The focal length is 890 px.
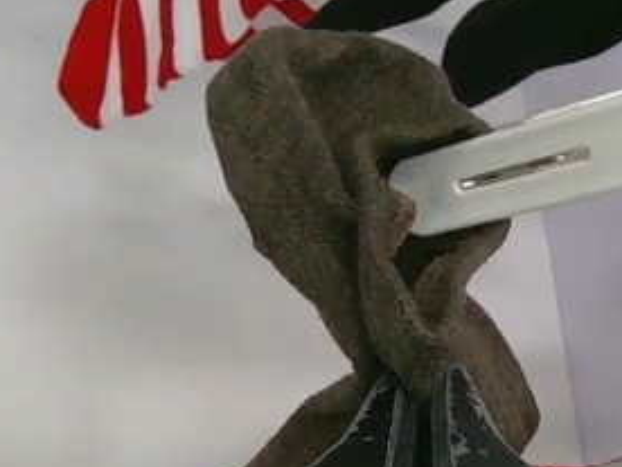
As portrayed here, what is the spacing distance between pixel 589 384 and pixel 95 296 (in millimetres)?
368

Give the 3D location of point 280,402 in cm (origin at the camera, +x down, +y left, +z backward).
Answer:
(10.1, 1.7, -53.4)

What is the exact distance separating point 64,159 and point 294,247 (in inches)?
15.45

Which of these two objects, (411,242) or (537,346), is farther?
(537,346)

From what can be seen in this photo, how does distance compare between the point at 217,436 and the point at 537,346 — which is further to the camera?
the point at 537,346

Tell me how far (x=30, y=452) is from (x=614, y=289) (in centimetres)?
41.6

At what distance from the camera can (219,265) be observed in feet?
1.78

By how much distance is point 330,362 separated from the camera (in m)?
0.56

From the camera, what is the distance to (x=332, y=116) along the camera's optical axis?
0.16m

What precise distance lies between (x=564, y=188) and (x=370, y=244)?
38 mm

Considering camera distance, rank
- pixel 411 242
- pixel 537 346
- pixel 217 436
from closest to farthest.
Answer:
1. pixel 411 242
2. pixel 217 436
3. pixel 537 346

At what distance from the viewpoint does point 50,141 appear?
514 mm

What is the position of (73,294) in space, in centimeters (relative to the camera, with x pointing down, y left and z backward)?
(3.3, 12.4, -49.2)

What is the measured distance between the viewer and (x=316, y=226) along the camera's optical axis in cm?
14.6

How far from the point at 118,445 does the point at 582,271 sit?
0.37m

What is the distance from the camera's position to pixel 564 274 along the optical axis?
2.239 feet

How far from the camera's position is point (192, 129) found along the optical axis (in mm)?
564

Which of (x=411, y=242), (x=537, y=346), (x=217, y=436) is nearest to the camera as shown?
(x=411, y=242)

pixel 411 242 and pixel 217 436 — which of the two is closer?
pixel 411 242

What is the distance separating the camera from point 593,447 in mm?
639

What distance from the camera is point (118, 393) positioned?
1.592ft

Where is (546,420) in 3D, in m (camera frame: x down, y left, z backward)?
(0.140, -0.176, -0.637)

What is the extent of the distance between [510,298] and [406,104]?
1.703ft
